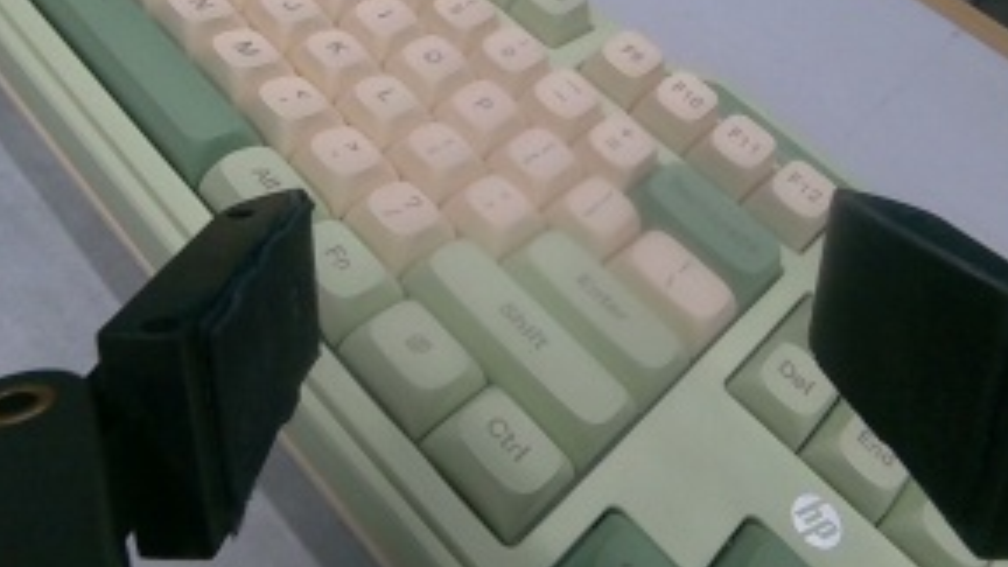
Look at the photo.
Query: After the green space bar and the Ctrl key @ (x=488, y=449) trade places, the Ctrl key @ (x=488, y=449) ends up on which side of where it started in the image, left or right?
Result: left
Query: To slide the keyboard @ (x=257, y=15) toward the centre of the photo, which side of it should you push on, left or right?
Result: left
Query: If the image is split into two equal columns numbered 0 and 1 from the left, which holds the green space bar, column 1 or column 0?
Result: column 0
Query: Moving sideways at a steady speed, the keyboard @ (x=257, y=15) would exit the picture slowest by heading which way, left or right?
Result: right
